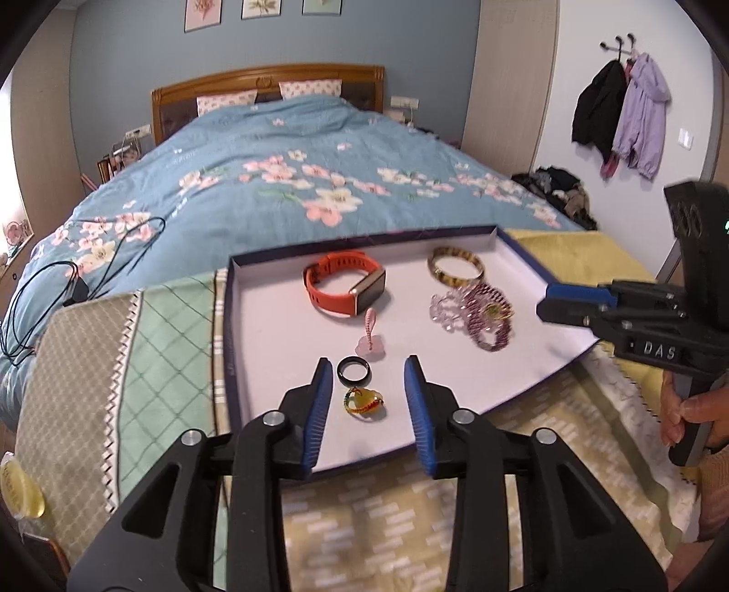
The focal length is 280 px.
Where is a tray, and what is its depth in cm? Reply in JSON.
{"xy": [277, 336], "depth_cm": 20.4}
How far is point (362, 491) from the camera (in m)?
0.13
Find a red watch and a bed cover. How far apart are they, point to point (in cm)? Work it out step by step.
Red watch: pixel (353, 303), depth: about 21.1 cm
Bed cover: pixel (218, 163), depth: about 65.3 cm
Offset in the image plane: about 55.7 cm
Depth offset = 65.3 - 21.1 = 44.2 cm
Distance = sqrt(offset in the image plane^2 + depth offset^2) = sqrt(55.7^2 + 44.2^2) = 71.1 cm
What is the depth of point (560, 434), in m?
0.15
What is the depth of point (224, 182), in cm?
52.8
